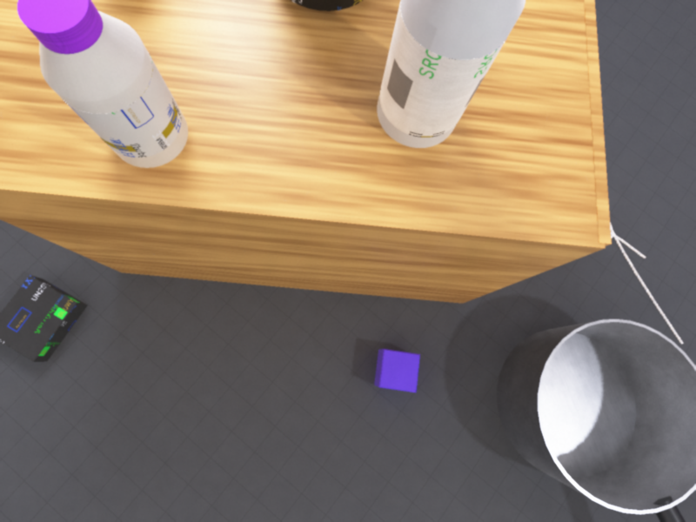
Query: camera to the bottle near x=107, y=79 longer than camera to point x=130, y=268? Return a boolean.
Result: False
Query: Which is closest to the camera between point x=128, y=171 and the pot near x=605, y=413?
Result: Looks like point x=128, y=171.
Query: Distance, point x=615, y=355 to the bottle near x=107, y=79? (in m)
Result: Straight line: 0.650 meters.
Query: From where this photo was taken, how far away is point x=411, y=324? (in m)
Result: Somewhere near 0.576 meters.
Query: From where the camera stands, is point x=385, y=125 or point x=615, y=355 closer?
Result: It's point x=385, y=125.
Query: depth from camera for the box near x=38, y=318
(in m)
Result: Roughly 0.519 meters.
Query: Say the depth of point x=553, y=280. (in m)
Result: That's 0.605 meters.
